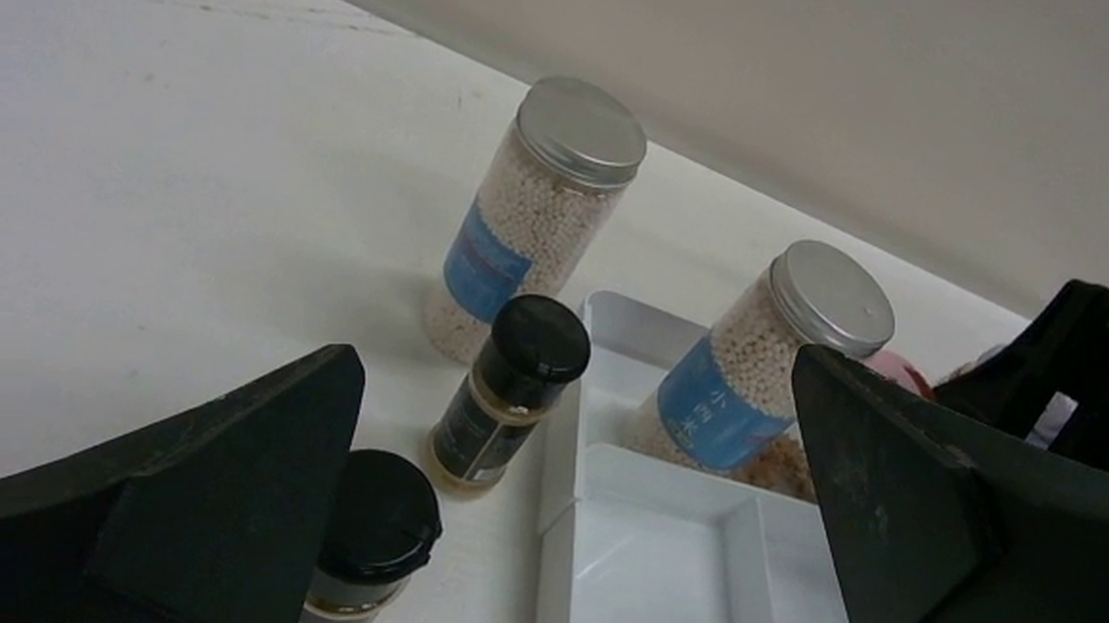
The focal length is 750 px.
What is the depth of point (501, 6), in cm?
59.7
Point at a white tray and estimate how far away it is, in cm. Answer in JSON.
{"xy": [691, 608], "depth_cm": 35.5}
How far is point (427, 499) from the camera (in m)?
0.22
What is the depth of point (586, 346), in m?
0.29
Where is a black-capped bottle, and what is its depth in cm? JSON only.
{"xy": [538, 346], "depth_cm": 28.1}
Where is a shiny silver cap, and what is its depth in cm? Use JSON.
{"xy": [576, 127], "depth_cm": 31.1}
